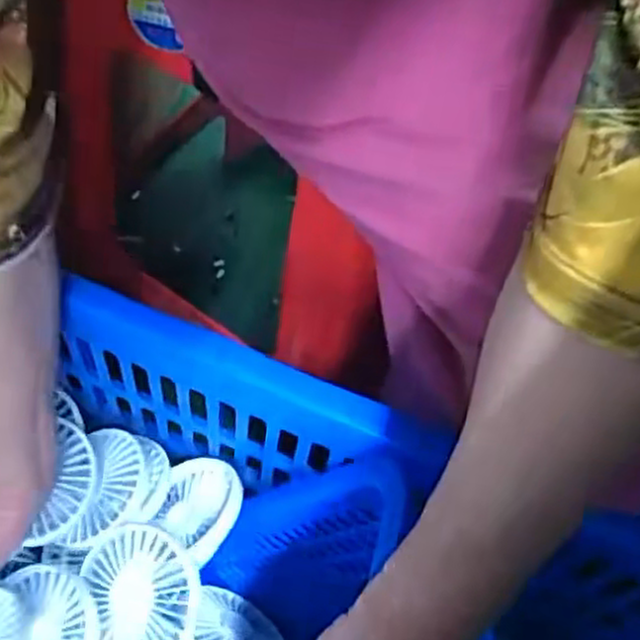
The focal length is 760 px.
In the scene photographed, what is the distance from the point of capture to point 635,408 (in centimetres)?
26.0

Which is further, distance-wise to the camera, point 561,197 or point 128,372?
point 128,372

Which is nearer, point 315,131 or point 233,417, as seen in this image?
point 315,131

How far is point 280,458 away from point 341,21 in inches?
9.49

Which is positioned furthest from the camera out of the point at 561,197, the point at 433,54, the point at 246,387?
the point at 246,387

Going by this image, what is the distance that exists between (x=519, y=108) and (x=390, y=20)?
0.197 ft

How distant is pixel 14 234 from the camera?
1.095 feet

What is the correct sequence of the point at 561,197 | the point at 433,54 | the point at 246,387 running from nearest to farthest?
1. the point at 561,197
2. the point at 433,54
3. the point at 246,387

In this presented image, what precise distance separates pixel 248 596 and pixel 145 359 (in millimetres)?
217

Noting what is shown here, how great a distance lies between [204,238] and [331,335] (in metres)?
0.376

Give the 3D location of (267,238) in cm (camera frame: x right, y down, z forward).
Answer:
(-6.7, -9.5, 94.9)

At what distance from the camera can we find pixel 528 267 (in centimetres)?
25.3

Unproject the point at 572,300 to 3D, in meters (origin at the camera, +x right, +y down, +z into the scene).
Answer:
(0.072, -0.004, 0.241)

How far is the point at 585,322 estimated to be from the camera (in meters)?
0.239

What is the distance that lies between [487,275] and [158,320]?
0.560ft

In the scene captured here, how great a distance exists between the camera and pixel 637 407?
25.9cm

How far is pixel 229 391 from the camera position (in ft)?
1.376

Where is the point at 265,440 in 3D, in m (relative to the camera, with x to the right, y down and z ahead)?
(-0.032, 0.071, 0.442)

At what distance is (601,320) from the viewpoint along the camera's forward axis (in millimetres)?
237

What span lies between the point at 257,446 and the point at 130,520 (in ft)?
0.317

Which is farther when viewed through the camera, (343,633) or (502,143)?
(502,143)

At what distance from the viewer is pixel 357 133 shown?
1.076ft

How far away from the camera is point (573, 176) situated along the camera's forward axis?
243mm
